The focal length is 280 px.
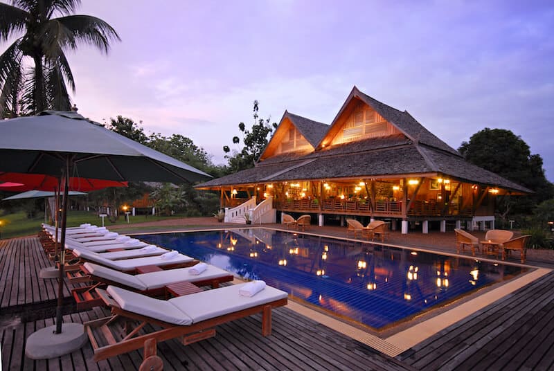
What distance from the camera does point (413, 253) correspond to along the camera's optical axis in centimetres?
1031

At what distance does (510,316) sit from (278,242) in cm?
910

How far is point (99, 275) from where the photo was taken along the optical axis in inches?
138

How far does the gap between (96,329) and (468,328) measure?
4.71 meters

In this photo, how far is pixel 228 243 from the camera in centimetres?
1256

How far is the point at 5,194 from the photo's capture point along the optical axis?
15.8m

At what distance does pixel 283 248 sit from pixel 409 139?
11025 mm

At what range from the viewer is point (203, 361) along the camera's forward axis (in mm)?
2811

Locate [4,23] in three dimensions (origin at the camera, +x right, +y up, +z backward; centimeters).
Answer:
(-839, 500, -877)

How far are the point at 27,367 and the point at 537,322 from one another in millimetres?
6216

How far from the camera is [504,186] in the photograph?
17.0 meters

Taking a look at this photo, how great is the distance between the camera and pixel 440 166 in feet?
44.7

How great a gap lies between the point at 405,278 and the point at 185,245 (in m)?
8.60

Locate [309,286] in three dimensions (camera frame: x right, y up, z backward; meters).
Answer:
(0.74, -2.27, -6.43)

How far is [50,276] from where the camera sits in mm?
5223

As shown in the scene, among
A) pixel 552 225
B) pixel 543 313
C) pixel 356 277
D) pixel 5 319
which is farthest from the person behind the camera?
pixel 552 225

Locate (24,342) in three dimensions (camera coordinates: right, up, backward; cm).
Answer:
(-270, -168, -304)

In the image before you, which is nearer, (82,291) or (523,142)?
(82,291)

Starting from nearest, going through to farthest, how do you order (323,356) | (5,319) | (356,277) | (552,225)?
(323,356), (5,319), (356,277), (552,225)

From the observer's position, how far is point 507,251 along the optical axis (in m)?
9.66

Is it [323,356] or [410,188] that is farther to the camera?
[410,188]

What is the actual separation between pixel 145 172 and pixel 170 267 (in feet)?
6.83

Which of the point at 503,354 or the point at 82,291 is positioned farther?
the point at 82,291
